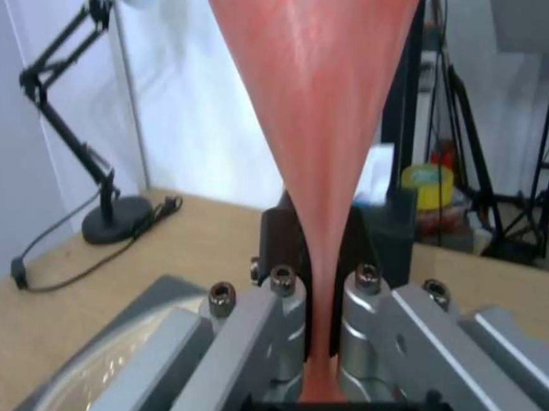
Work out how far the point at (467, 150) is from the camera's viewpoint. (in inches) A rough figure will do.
90 inches
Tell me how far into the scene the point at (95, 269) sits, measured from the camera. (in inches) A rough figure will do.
22 inches
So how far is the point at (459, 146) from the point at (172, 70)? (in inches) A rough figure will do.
88 inches
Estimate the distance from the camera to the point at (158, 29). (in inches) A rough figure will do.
27 inches
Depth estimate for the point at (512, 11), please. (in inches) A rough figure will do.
52 inches
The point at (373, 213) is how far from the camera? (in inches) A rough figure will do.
17 inches
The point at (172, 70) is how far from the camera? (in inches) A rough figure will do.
27 inches
